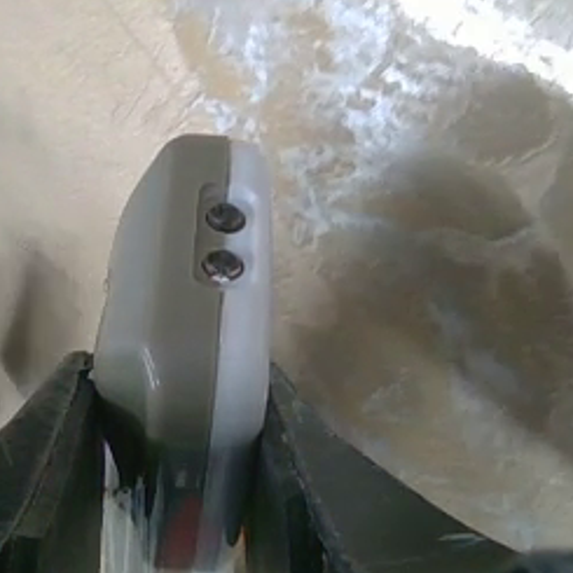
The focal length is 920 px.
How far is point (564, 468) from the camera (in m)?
0.147
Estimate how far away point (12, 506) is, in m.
0.085
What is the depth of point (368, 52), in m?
0.154
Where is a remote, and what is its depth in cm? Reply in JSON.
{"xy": [188, 394], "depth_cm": 10.7}
